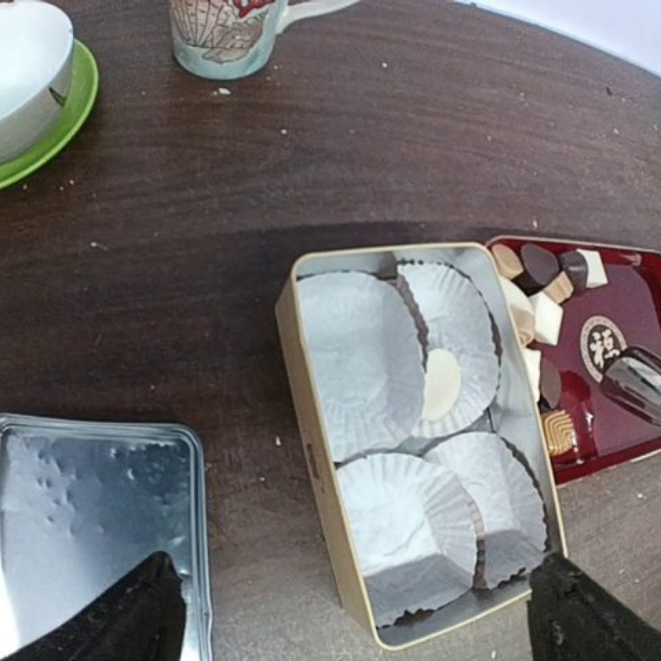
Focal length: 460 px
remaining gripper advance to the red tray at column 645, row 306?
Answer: 27.5 cm.
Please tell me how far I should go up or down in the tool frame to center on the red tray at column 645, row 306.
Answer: Down: 2.7 cm.
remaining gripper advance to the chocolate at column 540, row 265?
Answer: 23.3 cm.
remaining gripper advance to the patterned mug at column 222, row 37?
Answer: 24.0 cm.
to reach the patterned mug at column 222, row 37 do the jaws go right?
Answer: No.
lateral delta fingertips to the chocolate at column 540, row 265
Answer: Right: 12.6 cm.
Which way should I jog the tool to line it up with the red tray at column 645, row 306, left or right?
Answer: Right.
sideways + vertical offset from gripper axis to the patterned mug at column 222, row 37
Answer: Left: 8.7 cm, up: 16.6 cm.
